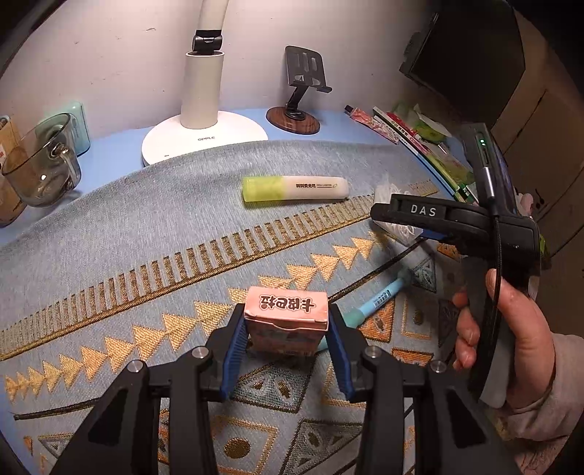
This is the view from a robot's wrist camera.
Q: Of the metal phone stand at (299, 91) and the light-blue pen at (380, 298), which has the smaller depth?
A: It's the light-blue pen.
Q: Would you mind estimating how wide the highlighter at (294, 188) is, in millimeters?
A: 25 mm, roughly.
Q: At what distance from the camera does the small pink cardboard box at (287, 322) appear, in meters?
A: Somewhere near 0.105 m.
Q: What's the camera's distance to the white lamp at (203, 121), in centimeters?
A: I'd estimate 23.2 cm.
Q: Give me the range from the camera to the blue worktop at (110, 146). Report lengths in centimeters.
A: 21.2 cm.
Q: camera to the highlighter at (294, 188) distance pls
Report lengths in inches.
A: The camera is 8.4 in from the highlighter at (294, 188).
